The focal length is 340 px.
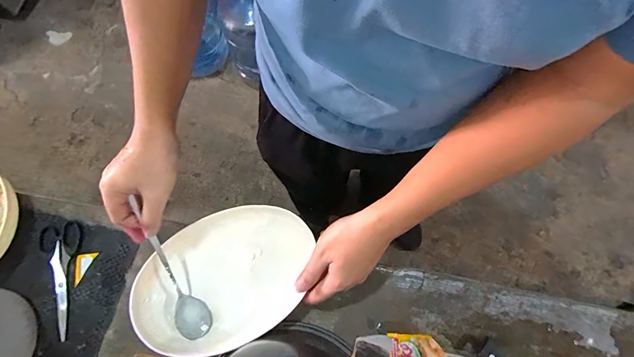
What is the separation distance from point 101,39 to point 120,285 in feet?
5.032

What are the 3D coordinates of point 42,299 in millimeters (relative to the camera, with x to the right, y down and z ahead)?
(-365, 160, 447)

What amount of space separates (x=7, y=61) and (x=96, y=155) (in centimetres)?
63.6

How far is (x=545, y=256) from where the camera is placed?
1.279 metres

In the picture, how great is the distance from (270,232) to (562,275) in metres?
1.233

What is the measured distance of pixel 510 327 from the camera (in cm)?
44.7

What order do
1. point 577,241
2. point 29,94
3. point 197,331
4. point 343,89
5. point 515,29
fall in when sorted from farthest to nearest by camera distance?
point 29,94, point 577,241, point 197,331, point 343,89, point 515,29

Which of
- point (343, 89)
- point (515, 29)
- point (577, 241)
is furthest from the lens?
point (577, 241)

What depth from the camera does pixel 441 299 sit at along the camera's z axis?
0.462 m

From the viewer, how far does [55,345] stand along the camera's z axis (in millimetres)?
435

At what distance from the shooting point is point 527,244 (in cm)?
131.3

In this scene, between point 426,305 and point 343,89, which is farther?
point 426,305

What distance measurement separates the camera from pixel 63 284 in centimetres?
45.8

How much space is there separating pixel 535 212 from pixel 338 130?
127.5 cm

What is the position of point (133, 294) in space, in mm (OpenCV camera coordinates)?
(-223, 141, 412)

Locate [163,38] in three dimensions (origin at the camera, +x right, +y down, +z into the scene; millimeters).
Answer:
(-161, -148, 353)

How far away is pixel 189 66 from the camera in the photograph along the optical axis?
1.268 ft

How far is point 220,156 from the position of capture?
4.425ft

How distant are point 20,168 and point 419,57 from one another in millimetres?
1620

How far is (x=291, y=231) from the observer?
46.2 centimetres

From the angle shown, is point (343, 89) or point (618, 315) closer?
point (343, 89)

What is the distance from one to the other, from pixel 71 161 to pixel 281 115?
1272 millimetres

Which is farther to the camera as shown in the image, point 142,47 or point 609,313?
point 609,313
